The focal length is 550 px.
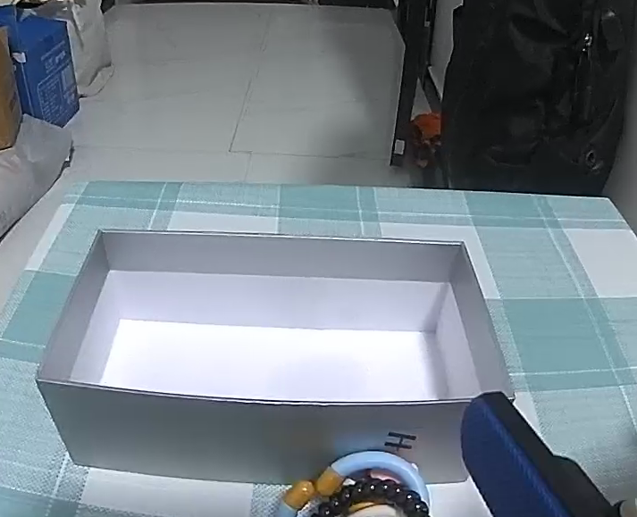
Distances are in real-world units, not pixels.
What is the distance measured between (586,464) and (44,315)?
0.996 ft

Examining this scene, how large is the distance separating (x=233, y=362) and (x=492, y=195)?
25.3 centimetres

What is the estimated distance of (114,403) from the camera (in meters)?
0.186

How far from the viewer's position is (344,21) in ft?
7.117

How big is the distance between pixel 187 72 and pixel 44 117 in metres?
0.558

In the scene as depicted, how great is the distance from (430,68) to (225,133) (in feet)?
2.095

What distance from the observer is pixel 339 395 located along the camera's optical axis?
0.871ft

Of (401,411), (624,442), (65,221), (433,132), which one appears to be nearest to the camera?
(401,411)

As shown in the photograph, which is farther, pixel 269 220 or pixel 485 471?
pixel 269 220

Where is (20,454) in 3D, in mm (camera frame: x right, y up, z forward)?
(-134, -93, 216)

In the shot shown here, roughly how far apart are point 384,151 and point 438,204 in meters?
0.948

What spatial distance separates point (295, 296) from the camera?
0.283 meters

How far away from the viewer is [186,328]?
28.9 cm

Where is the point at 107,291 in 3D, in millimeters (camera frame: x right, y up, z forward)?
(-106, -17, 263)

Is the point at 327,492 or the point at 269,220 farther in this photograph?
the point at 269,220

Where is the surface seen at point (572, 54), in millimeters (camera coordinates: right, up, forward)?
(249, 188, 461)

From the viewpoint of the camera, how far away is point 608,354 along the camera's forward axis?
29.5 centimetres

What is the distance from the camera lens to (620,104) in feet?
1.635

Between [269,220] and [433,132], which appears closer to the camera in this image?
[269,220]

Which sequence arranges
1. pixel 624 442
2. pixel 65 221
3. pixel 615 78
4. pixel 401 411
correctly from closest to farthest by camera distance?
pixel 401 411 < pixel 624 442 < pixel 65 221 < pixel 615 78

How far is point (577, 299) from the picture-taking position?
0.332 m

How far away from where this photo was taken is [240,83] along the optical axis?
5.217 ft

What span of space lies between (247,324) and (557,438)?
17.5cm
